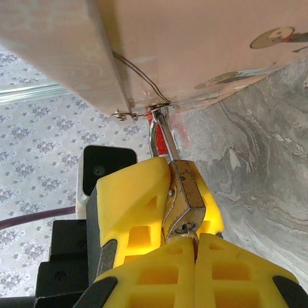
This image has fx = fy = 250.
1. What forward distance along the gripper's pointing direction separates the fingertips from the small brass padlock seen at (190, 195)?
About 0.015 metres.
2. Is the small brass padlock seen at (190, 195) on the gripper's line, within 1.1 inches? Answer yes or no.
Yes.
